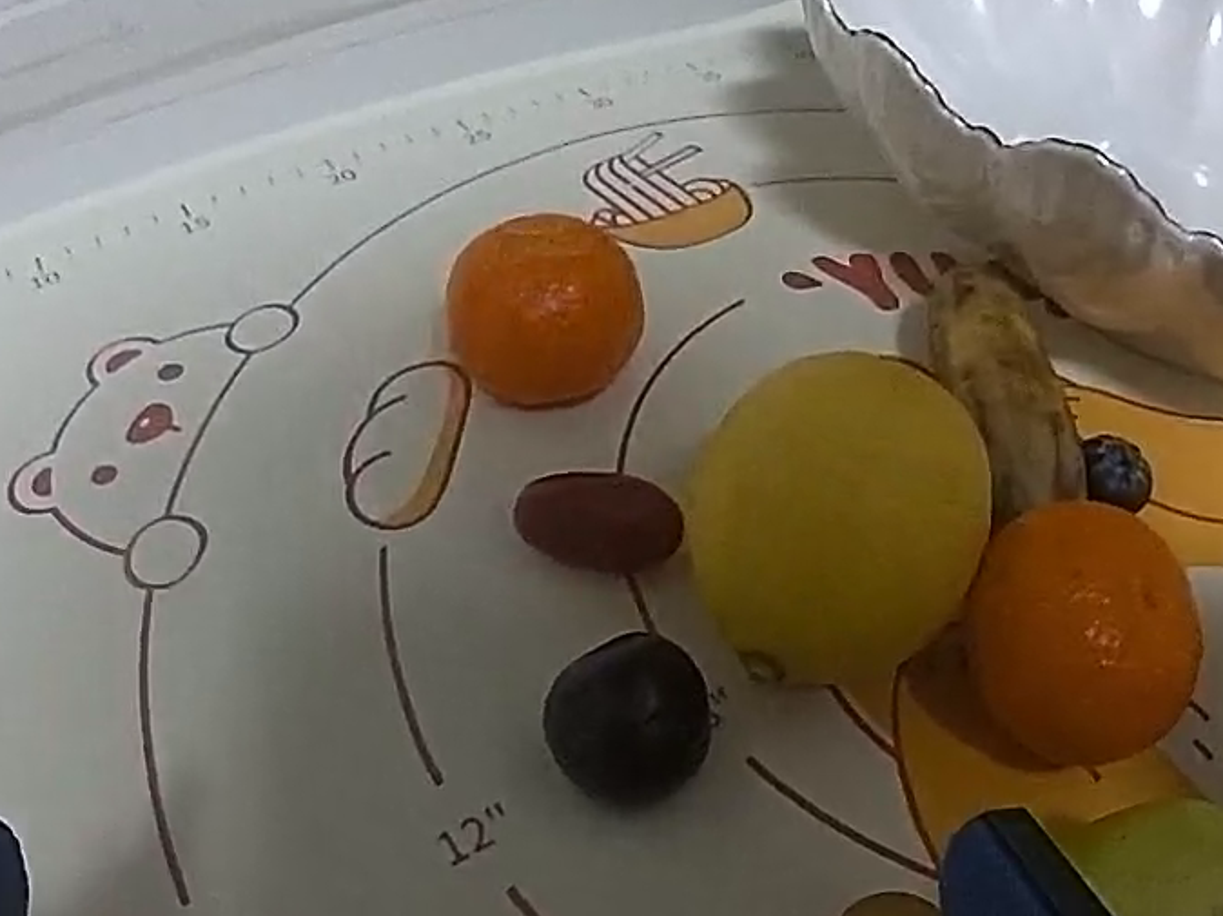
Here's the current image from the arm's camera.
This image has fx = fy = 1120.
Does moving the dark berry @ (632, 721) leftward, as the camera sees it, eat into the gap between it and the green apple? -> No.
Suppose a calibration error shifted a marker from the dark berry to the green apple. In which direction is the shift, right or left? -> Right.
